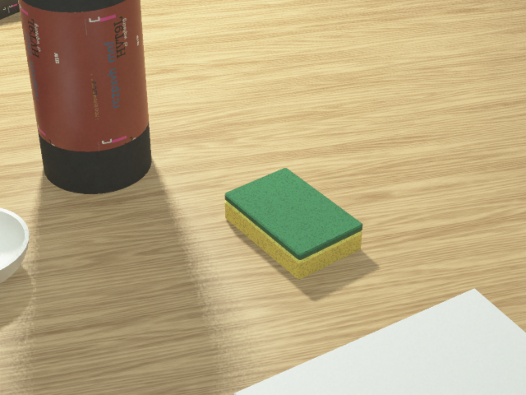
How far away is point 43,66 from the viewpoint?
0.72 m

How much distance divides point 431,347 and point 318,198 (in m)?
0.21

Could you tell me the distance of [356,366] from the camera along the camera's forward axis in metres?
0.53

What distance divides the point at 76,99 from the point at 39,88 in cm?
3.2

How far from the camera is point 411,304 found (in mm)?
675

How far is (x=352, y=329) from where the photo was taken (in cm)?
65.5

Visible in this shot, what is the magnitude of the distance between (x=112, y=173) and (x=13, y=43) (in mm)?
284

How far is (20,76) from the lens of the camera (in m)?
0.93

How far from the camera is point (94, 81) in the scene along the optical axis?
0.72 m

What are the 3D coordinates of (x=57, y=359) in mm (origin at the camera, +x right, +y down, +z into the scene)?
(-131, 103, 631)

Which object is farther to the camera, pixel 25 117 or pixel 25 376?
pixel 25 117

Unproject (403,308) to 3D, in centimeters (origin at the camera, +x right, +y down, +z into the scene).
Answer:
(9.6, 7.5, 67.2)

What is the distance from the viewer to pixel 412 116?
0.88 m

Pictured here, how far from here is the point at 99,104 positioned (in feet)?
2.40

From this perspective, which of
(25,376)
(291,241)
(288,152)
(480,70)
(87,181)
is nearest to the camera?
(25,376)

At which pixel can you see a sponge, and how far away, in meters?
(293, 222), 0.709 meters

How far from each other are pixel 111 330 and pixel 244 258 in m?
0.11
